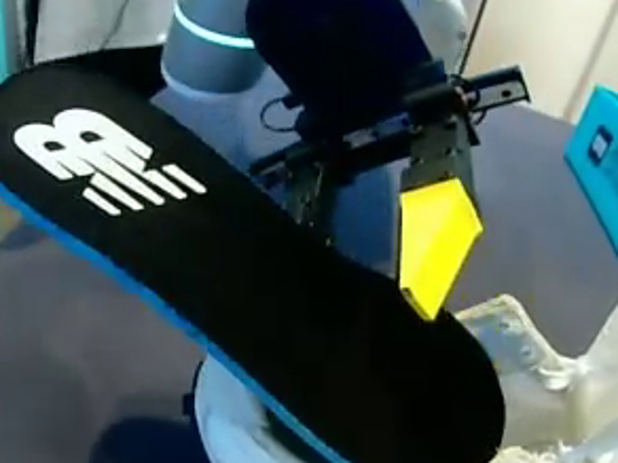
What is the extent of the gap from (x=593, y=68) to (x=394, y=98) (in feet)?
7.170

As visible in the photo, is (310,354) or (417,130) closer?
(310,354)

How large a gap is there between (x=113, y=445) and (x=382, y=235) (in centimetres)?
28.1

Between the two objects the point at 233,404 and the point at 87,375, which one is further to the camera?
the point at 87,375

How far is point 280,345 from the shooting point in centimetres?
11.5

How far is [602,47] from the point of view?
1.693 meters

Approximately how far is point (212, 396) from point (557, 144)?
2.428ft

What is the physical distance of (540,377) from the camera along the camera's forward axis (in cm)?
16.4

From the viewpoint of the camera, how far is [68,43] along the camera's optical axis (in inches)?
29.65

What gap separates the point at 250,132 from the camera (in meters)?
0.537

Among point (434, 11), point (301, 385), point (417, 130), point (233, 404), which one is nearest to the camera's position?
point (301, 385)

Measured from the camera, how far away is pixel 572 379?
162 mm

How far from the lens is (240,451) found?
0.157m

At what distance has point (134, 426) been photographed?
23.2 cm

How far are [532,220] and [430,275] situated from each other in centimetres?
38.7

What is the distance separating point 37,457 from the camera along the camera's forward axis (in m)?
0.207

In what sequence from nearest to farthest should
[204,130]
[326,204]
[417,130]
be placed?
[417,130]
[326,204]
[204,130]

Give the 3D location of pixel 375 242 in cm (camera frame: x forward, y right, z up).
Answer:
(39.2, 5.9, -0.9)

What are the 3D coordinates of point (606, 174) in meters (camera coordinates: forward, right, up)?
(0.502, 0.387, 0.099)

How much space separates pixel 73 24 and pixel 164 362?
79.2cm

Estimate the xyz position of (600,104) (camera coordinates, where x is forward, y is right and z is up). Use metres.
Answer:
(0.549, 0.414, 0.218)

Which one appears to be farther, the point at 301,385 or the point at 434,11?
the point at 434,11

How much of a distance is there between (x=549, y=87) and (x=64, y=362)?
7.231 ft
